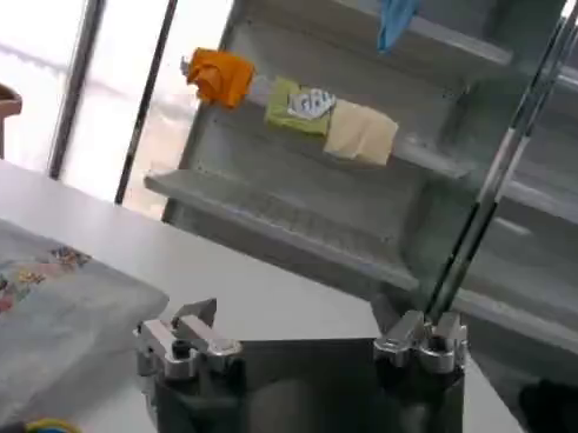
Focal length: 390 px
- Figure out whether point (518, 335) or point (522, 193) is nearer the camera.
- point (522, 193)
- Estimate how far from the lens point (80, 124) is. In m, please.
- 1.86 m
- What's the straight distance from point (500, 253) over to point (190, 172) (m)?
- 1.24 m
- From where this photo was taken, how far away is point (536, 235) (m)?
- 1.50 m
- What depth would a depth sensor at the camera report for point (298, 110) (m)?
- 1.14 m
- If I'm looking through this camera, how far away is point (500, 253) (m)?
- 1.52 m
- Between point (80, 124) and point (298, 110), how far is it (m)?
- 1.26 m
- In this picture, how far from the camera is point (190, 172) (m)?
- 1.47 m
